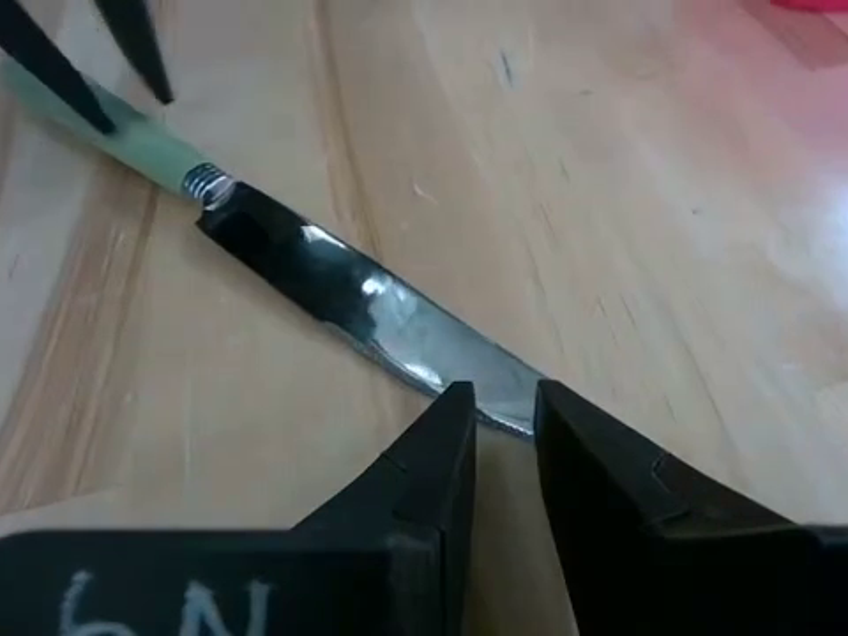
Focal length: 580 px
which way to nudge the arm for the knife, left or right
Left.
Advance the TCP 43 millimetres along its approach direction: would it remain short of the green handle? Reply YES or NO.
YES.
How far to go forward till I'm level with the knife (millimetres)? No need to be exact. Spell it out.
Thirty-one millimetres.
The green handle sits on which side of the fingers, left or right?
Left.
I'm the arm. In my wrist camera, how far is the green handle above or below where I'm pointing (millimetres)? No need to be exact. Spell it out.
Up by forty-five millimetres.
